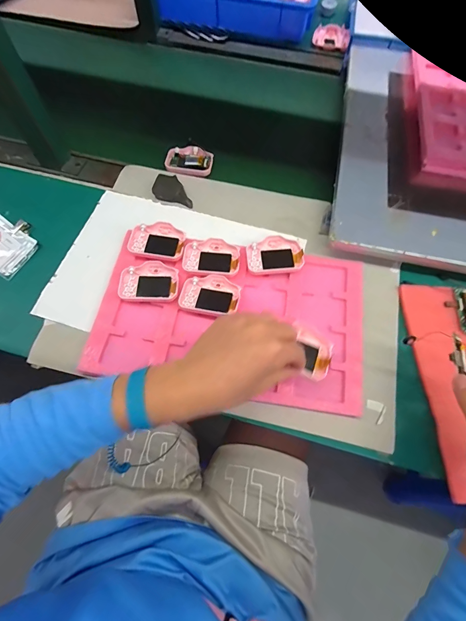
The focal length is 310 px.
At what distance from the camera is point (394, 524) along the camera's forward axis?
1.109m

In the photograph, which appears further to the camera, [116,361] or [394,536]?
[394,536]

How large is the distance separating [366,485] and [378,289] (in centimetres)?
110.3

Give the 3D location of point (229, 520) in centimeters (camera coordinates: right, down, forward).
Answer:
(-0.5, 30.5, 45.5)

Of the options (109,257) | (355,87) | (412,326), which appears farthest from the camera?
(355,87)

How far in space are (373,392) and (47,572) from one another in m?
0.496

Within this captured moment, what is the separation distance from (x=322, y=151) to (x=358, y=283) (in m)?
0.332

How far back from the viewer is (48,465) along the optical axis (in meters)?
0.325

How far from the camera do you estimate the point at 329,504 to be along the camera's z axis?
4.182 feet

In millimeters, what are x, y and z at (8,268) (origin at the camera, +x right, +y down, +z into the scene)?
(-346, -65, 485)

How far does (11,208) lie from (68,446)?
475 millimetres

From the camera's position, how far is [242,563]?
1.333ft

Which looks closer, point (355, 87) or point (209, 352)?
point (209, 352)

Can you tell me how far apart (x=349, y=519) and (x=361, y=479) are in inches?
5.94

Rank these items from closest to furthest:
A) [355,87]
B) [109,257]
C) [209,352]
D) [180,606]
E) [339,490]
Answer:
[209,352]
[180,606]
[109,257]
[355,87]
[339,490]

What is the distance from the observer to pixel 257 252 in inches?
18.87

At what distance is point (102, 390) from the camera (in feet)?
1.006

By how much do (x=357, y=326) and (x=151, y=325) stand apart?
288mm

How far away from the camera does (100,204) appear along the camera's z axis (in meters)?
0.536

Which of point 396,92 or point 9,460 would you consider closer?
point 9,460

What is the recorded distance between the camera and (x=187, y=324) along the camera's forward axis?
0.442 m

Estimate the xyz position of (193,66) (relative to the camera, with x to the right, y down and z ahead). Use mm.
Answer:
(-98, -605, 781)

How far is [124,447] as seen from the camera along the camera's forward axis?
0.489 m
